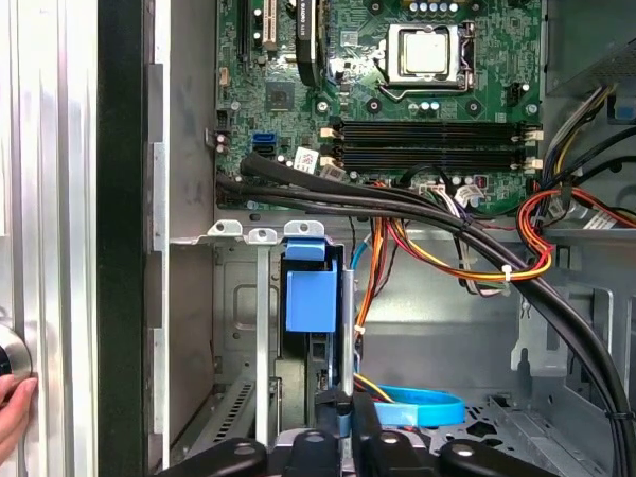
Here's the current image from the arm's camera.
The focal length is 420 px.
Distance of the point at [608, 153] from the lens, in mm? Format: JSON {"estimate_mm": 321}
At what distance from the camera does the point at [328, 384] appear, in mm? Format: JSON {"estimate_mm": 186}
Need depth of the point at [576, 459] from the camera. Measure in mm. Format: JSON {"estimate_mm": 250}
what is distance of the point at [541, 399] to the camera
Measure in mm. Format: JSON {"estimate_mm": 309}
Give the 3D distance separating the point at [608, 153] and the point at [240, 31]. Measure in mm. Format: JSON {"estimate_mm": 298}
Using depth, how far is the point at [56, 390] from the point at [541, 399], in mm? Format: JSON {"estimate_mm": 388}
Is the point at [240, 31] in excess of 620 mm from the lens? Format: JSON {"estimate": false}
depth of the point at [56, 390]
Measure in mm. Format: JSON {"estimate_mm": 347}
